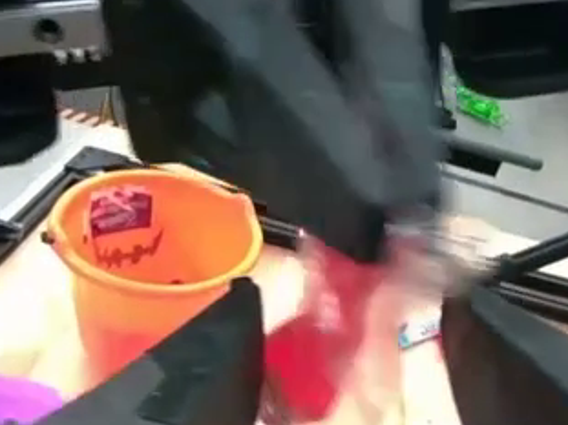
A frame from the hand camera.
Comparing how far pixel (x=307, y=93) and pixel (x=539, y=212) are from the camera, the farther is pixel (x=539, y=212).
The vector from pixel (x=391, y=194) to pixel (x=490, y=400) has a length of 34 mm.
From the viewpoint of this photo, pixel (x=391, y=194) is 79 mm away.
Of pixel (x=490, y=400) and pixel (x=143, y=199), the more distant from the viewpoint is pixel (x=143, y=199).
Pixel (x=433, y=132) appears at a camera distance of 84 mm.
